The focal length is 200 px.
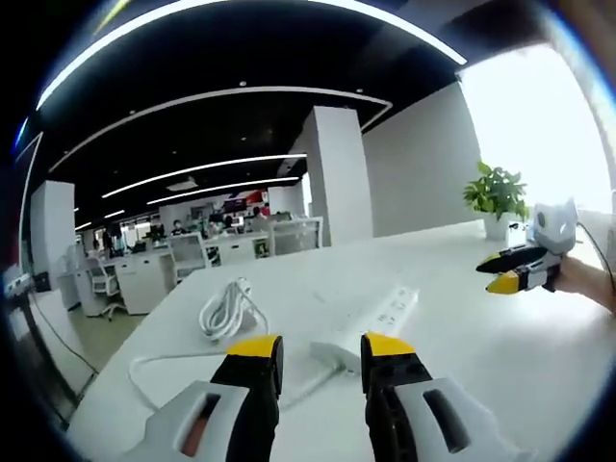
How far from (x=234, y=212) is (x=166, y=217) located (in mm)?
2049

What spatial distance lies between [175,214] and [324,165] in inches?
166.69

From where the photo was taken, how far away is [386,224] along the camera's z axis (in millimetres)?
3598

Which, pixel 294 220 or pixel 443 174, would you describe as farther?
pixel 443 174

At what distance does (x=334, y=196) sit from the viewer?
9.753 ft

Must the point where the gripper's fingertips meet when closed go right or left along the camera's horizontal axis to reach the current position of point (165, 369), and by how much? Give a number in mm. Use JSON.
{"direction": "left", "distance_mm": 214}

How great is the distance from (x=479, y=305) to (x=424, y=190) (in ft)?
9.287

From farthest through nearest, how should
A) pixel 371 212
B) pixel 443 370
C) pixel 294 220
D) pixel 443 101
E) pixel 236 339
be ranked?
1. pixel 371 212
2. pixel 443 101
3. pixel 294 220
4. pixel 236 339
5. pixel 443 370

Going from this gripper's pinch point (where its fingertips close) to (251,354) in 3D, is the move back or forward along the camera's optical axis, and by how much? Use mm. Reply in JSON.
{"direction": "back", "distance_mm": 42}

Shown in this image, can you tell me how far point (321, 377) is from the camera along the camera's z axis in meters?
0.196

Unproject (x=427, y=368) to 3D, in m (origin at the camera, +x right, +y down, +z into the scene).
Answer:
(0.130, 0.149, 0.177)

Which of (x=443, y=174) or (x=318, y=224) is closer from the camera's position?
(x=318, y=224)

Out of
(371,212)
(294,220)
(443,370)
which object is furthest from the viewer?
(371,212)

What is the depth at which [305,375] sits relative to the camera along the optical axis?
201 millimetres

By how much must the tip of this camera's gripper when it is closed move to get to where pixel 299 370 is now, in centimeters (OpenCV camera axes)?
(-1.8, 10.7, 8.7)

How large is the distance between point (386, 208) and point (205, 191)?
14.497 feet

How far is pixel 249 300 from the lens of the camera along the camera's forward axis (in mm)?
352

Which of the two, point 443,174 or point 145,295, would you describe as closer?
point 145,295

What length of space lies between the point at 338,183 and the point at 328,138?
735 millimetres

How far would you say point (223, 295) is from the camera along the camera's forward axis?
355mm

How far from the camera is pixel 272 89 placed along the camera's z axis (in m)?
2.115

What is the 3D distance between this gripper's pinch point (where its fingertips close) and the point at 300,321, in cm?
22.3

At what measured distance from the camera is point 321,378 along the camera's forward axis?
19.4 centimetres

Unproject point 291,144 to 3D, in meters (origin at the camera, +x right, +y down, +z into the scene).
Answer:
(-0.557, -2.093, 4.075)

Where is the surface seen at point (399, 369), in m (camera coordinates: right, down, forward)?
(0.034, 0.052, 0.065)

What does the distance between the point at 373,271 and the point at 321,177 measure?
260.4 centimetres

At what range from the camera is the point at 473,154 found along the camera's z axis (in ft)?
5.715
